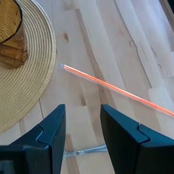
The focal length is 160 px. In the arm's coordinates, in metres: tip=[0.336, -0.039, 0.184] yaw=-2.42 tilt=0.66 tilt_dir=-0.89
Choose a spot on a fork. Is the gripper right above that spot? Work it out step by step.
Fork: at (85, 152)
Going straight down, the gripper lands at: (74, 127)
Error right in the picture ≈ 0.019 m
Error up in the picture ≈ -0.045 m
Picture right, in the arm's axes = (cos(yaw), sin(yaw)) = (cos(-2.42), sin(-2.42)) = (-0.751, -0.661)
Picture up, in the arm's axes = (-sin(yaw), cos(yaw)) = (0.661, -0.751)
Move = error right × picture right + error up × picture up = 0.019 × (-0.751, -0.661) + (-0.045) × (0.661, -0.751) = (-0.044, 0.021) m
New position = tip + move = (0.336, -0.039) + (-0.044, 0.021) = (0.292, -0.018) m
Distance to move = √((-0.044)² + 0.021²) = 0.049 m
Lined up (within 0.02 m)? 0.049 ≥ 0.02, so no
